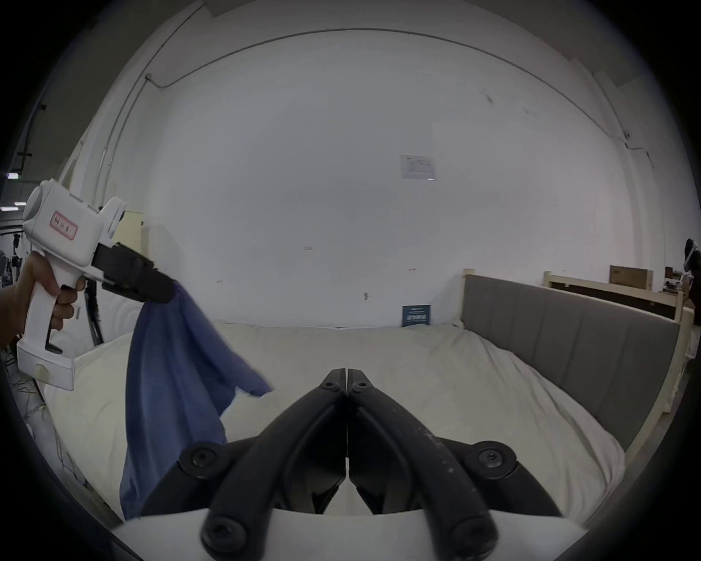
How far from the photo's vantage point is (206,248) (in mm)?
1224

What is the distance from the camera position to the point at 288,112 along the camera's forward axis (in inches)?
43.24

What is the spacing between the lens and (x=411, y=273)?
1.197m

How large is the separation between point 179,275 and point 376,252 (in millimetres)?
1487

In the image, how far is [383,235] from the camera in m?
1.180

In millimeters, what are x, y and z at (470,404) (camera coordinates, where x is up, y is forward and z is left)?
(-336, 439, -328)

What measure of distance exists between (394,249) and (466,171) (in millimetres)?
753

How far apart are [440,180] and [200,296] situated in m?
1.827

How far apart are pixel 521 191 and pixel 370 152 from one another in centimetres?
115.6

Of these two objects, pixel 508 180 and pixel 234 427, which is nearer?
pixel 234 427

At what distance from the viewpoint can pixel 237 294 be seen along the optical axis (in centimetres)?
124.4

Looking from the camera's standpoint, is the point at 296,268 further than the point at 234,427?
Yes

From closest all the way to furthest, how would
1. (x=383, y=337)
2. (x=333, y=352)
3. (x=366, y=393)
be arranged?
(x=366, y=393)
(x=333, y=352)
(x=383, y=337)

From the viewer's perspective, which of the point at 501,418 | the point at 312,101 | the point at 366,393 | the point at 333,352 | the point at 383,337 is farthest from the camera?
the point at 312,101

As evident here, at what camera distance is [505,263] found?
3.823 feet

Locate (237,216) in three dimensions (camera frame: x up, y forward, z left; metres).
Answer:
(0.427, 1.195, 0.748)

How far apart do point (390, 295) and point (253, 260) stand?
2.874ft

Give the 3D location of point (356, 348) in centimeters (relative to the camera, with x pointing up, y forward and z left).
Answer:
(-29.6, 87.5, -2.4)

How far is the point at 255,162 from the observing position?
45.31 inches

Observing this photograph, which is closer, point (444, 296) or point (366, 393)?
point (366, 393)

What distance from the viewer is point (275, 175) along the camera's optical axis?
115.9 cm

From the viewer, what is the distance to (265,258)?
121.6 centimetres

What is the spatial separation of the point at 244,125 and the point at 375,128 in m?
0.960
